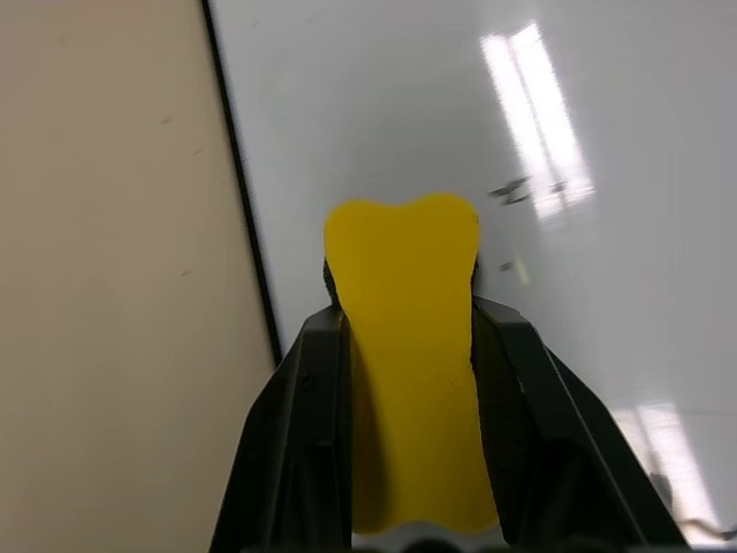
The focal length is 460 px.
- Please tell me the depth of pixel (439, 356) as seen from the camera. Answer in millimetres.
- That's 85 mm.
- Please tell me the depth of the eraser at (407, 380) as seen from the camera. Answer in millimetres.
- That's 85 mm.
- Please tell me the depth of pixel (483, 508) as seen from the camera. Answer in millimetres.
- That's 81 mm.
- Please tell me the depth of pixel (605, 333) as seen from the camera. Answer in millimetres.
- That's 108 mm.
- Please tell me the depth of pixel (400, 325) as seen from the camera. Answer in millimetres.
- That's 87 mm.
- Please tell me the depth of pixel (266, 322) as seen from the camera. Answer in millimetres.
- That's 118 mm.
